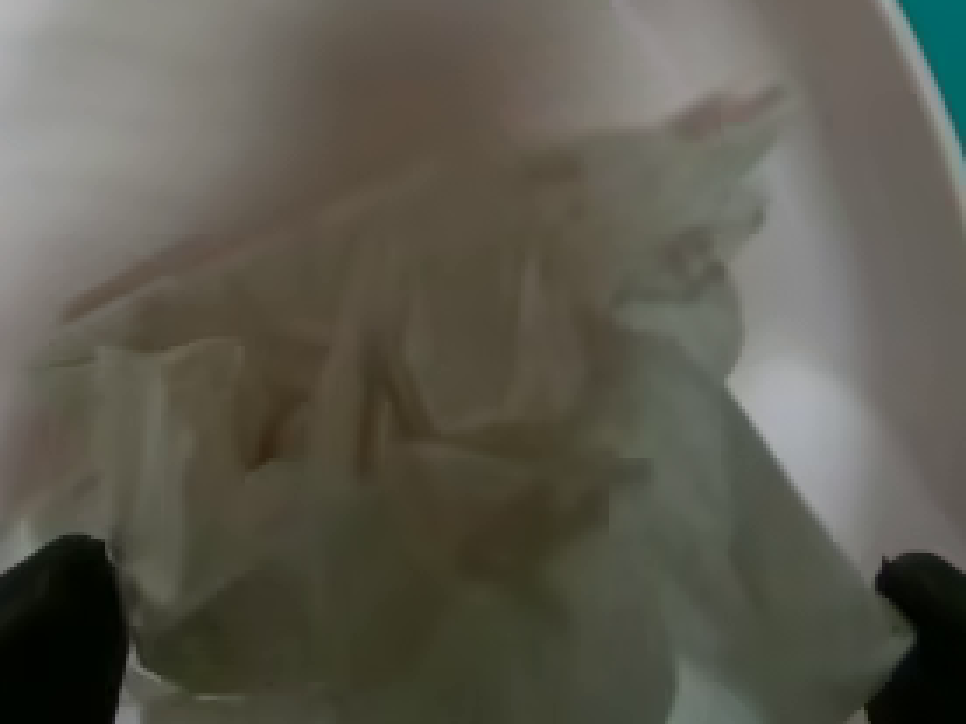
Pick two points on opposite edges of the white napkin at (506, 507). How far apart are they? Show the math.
Actual size ≈ 5.5 cm
Edges: (129, 593), (764, 449)
Size in the image = √((764 − 129)² + (593 − 449)²) = 651 px
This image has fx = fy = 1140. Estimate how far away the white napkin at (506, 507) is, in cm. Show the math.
Depth = focal length × actual size / size in the image = 1140 × 5.5 / 651 = 9.6 cm
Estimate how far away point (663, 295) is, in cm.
10.6
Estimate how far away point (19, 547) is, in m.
0.116
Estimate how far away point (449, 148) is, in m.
0.112
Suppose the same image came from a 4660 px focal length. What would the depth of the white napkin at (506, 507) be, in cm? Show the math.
Depth = focal length × actual size / size in the image = 4660 × 5.5 / 651 = 39.4 cm
